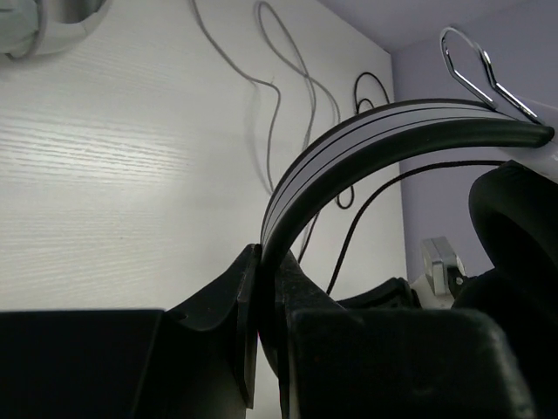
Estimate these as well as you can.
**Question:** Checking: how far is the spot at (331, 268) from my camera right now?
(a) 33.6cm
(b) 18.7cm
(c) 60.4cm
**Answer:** c

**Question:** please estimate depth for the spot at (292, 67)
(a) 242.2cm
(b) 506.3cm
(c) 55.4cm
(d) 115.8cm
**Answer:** c

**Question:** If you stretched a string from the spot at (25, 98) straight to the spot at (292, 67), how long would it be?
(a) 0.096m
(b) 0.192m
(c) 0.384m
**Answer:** c

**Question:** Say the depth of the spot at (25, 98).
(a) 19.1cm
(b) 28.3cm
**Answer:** b

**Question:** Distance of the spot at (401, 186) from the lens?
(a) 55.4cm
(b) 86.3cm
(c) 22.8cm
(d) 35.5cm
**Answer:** b

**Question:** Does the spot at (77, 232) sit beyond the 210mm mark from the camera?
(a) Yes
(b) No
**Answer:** a

